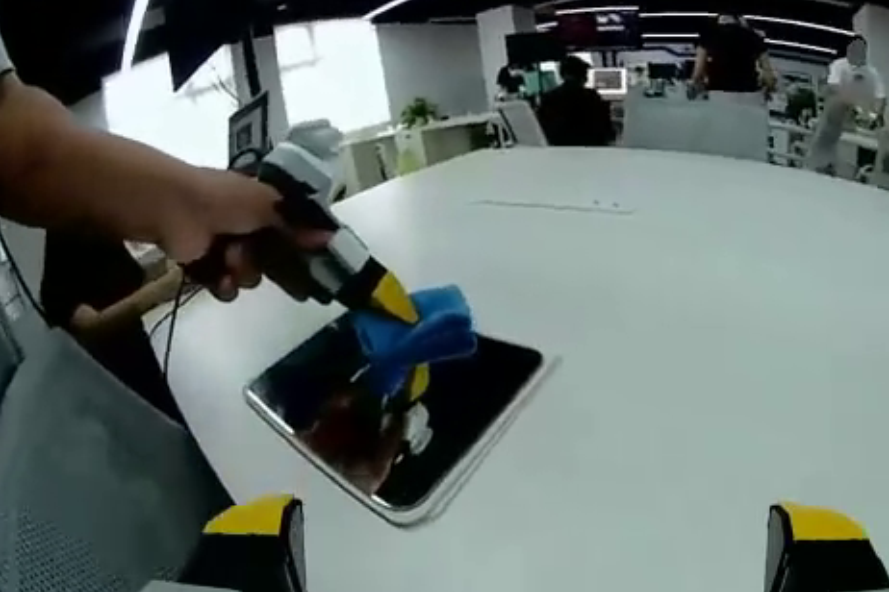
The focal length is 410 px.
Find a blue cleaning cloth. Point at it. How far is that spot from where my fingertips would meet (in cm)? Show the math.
Where the fingertips would meet: at (541, 490), depth ≈ 12.8 cm
Blue cleaning cloth: at (397, 345), depth ≈ 29.5 cm
Forward = object depth - fingertip depth = 29.5 - 12.8 = 16.7 cm
Right of the fingertips ≈ -9.3 cm
Down from the fingertips ≈ -4.1 cm
Straight-line distance = √(forward² + right² + down²) = √(16.7² + (-9.3)² + (-4.1)²) = 19.5 cm
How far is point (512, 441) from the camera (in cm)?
22.7
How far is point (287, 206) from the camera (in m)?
0.261
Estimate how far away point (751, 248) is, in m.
0.406
